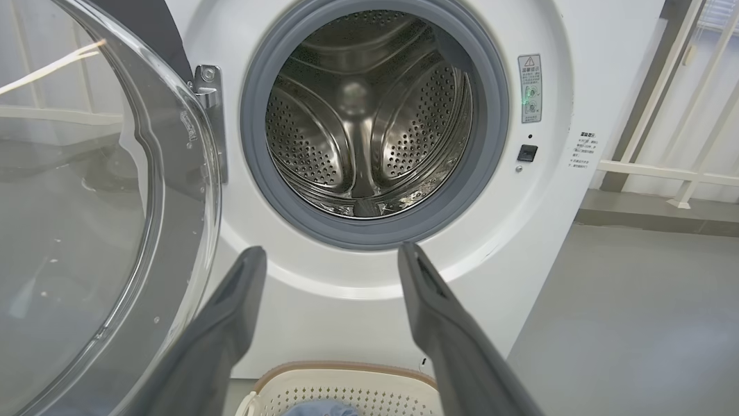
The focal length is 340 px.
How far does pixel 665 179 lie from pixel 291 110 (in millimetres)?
1396

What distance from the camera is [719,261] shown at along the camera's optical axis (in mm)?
1140

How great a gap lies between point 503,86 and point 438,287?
35.8 cm

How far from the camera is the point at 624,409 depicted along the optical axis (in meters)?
0.641

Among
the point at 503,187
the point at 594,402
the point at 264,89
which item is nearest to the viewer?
the point at 264,89

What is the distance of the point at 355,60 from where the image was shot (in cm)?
59.9

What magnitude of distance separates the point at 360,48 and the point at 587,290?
0.827m

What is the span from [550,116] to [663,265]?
0.992 m

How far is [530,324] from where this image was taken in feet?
2.603

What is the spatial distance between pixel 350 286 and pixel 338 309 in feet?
0.120

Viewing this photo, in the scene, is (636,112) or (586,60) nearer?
(586,60)

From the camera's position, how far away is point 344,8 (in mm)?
322

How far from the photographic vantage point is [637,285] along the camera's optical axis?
3.225 ft

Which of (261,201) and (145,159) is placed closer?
(145,159)

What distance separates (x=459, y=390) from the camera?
6.9cm

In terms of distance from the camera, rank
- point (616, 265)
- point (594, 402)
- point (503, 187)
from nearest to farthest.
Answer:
1. point (503, 187)
2. point (594, 402)
3. point (616, 265)

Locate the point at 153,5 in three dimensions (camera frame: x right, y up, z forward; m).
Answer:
(-0.153, 0.144, 0.224)

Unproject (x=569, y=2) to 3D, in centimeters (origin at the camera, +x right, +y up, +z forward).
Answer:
(19.5, 20.0, 33.7)

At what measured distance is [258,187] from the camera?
405 mm

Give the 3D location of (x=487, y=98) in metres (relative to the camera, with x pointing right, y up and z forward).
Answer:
(0.131, 0.122, 0.391)

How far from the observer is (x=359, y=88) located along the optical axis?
2.133ft

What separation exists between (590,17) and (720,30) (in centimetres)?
115.0

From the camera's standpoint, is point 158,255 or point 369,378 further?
point 369,378
